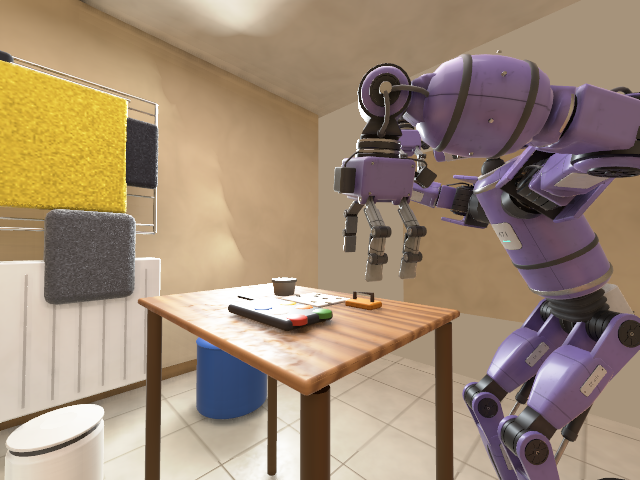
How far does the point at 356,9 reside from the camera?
6.144 feet

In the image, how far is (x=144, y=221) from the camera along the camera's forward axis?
2049mm

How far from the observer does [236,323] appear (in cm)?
62.1

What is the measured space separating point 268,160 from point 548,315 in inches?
99.44

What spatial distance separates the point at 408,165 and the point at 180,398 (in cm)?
215.3

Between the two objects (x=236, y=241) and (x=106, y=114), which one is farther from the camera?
(x=236, y=241)

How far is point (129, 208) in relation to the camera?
1.984 metres

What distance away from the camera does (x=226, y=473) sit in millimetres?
1248

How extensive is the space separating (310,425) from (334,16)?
2374 mm

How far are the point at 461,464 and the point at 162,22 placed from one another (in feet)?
10.532

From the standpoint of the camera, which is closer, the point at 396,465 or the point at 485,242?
the point at 396,465

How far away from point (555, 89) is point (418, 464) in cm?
156.7

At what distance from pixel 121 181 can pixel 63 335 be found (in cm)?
86.8

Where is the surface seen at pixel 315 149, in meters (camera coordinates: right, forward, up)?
(-0.054, 3.331, 1.078)

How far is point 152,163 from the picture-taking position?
1.772 meters

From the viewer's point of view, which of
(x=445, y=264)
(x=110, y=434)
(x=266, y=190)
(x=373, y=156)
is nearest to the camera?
(x=373, y=156)

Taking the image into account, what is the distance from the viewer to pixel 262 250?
9.106ft

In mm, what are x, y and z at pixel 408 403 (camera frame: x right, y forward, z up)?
(572, 1806, -1056)

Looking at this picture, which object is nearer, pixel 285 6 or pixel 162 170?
pixel 285 6

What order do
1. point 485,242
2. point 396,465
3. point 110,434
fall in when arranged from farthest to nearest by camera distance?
point 485,242, point 110,434, point 396,465

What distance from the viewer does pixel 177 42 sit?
2.177 m

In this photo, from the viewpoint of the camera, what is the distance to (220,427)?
1565 mm

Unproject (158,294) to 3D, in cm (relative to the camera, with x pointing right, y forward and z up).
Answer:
(-98.9, 171.3, -33.4)
